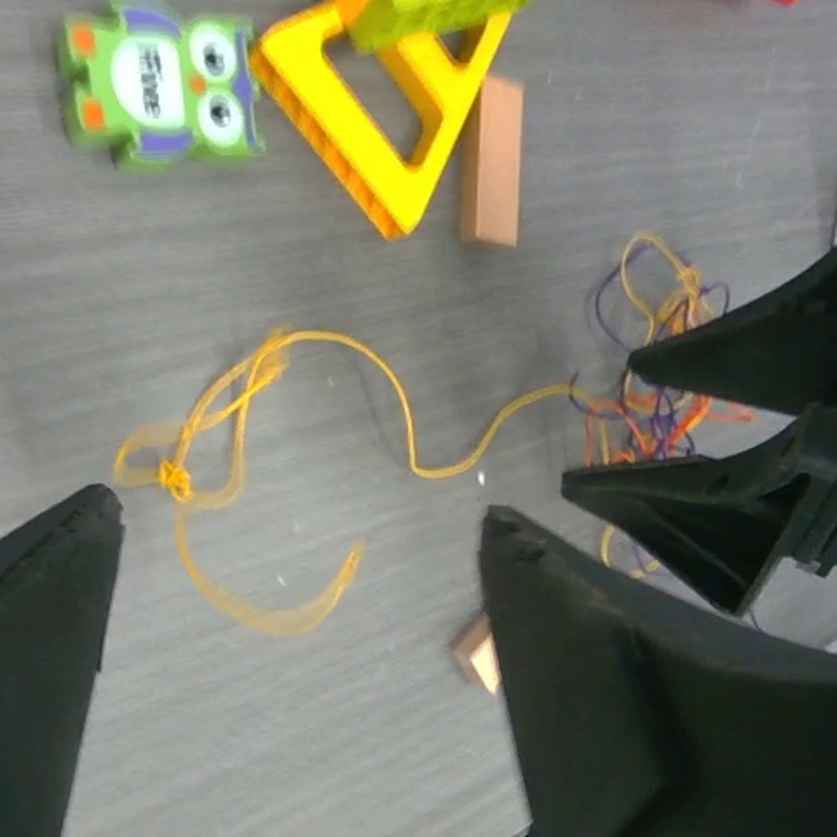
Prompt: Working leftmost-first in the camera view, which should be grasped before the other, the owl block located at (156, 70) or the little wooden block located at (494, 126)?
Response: the owl block

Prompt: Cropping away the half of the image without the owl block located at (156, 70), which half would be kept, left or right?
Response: left

